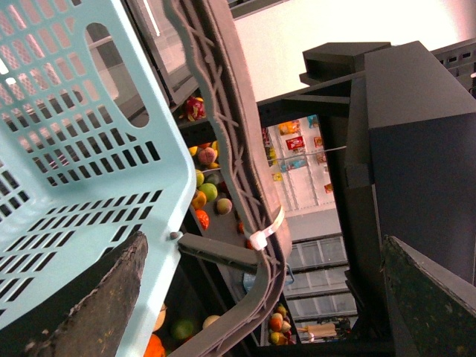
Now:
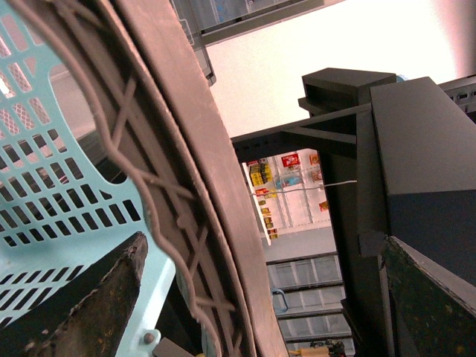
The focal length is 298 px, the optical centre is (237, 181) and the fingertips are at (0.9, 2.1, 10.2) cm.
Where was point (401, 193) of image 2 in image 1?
[379, 127]
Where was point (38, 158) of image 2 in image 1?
[75, 106]
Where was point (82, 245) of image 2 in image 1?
[111, 184]
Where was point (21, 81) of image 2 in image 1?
[61, 39]
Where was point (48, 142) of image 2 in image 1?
[84, 92]
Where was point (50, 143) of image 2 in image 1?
[85, 93]
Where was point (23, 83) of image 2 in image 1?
[63, 41]
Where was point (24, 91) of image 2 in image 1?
[65, 48]
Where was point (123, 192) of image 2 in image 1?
[146, 134]
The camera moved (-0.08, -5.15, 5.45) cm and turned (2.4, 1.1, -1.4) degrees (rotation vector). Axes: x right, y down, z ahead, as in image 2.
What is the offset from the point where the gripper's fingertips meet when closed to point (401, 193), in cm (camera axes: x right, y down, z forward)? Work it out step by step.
Same point in image 1: (379, 127)
Lens distortion: small
Without the rotation = (379, 127) rotated by (-2.4, -1.1, 1.4) degrees = (372, 144)
Shift in y = 144 - 193 = -49 px
Pixels from centre = 144 - 181 = -37 px
Depth = (focal length · move down - pixels from centre · move ahead) / shift = (298 · (-5.15) - (-37) · 5.45) / (-49) = (-1534.7 - (-201.65)) / (-49) = -1333.05 / (-49) = 27.2 cm
Right of the camera = (x - centre x) · depth / focal length = (401 - 237) · 27.2 / 298 = 15.0 cm
Down from the camera = (y - centre y) · depth / focal length = (193 - 181) · 27.2 / 298 = 1.1 cm
Offset = (right, down, depth) - fingertips = (15.0, 1.1, 27.2) - (0.9, 2.1, 10.2) = (14.1, -1.0, 17.0) cm
Between the fingers? no
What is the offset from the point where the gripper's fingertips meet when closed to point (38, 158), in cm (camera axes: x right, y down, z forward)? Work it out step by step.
Same point in image 1: (75, 106)
Lens distortion: small
Without the rotation = (75, 106) rotated by (-2.4, -1.1, 1.4) degrees = (71, 114)
Shift in y = 114 - 158 = -44 px
Pixels from centre = 114 - 181 = -67 px
Depth = (focal length · move down - pixels from centre · move ahead) / shift = (298 · (-5.15) - (-67) · 5.45) / (-44) = (-1534.7 - (-365.15)) / (-44) = -1169.55 / (-44) = 26.6 cm
Right of the camera ≈ -18.0 cm
Down from the camera ≈ -2.1 cm
Offset = (right, down, depth) - fingertips = (-18.0, -2.1, 26.6) - (0.9, 2.1, 10.2) = (-18.9, -4.2, 16.4) cm
Between the fingers? no
